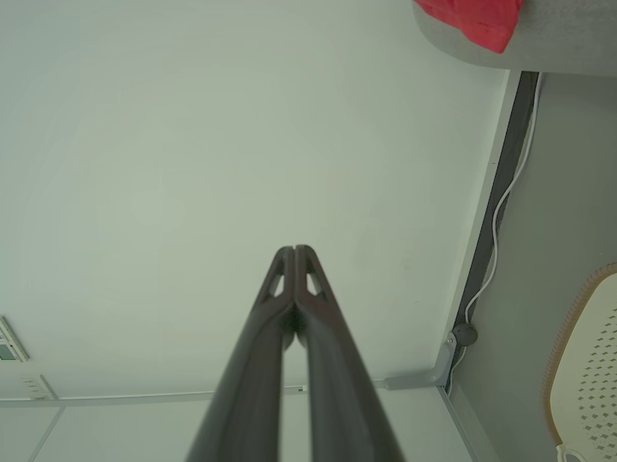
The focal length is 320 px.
In this picture, how far from the camera is point column 393, row 29?
0.532 m
If you measured straight from point column 578, row 249 to point column 433, row 154 with a ruler, what would you get?
0.285 m
I want to know how far point column 171, row 159 is from point column 152, row 394.
0.706 m
Which is closer to the camera if you compare point column 152, row 394 and point column 506, row 206?
Point column 506, row 206
